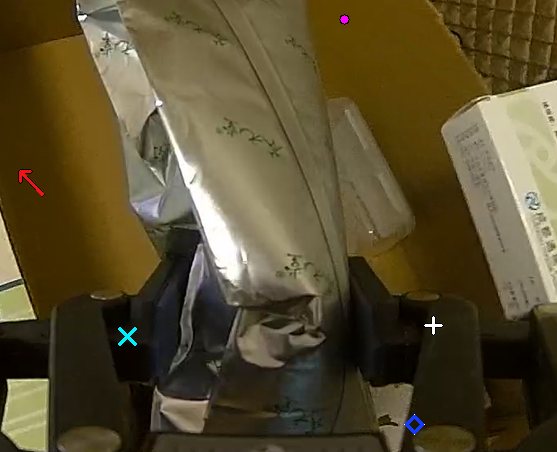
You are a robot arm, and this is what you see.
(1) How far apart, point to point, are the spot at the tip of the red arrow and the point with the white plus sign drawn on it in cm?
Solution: ~28 cm
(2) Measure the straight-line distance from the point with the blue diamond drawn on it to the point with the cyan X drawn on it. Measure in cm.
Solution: ~5 cm
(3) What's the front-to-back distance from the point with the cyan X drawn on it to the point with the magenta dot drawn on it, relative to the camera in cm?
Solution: ~23 cm
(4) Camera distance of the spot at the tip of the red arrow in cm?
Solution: ~31 cm
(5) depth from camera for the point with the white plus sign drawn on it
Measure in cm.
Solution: ~9 cm
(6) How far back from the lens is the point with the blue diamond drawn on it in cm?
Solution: ~7 cm
